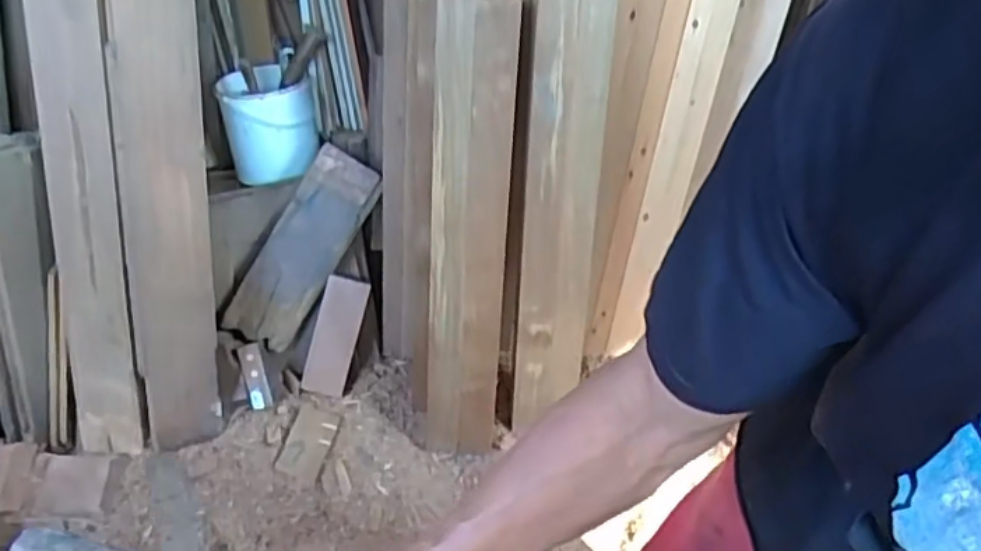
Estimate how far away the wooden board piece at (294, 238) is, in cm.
146.5
